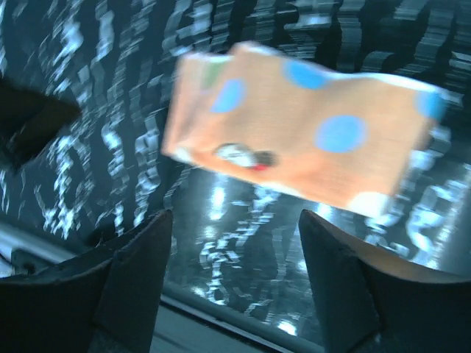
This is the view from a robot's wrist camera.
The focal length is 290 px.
The orange towel at (302,129) width? Answer: 5.4 inches
how long is the orange towel at (302,129) actually, not in the image Answer: 10.1 inches
